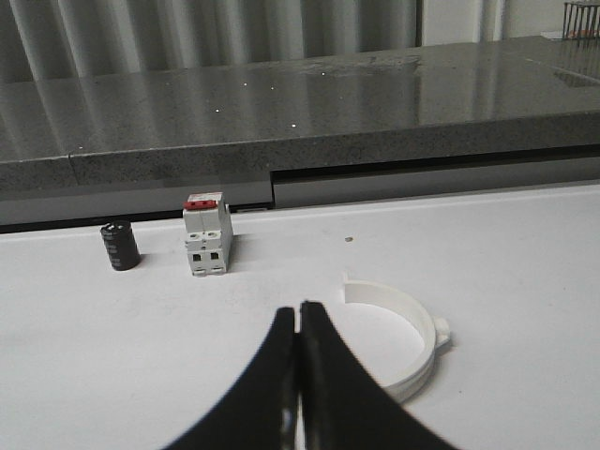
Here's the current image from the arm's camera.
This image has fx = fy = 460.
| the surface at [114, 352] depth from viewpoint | 15.0 inches. |
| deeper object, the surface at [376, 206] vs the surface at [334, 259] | The surface at [376, 206]. |
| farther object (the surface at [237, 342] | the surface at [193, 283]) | The surface at [193, 283]. |
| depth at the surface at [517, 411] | 11.7 inches. |
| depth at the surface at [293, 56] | 40.4 inches. |
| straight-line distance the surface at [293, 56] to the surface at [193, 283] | 27.9 inches. |
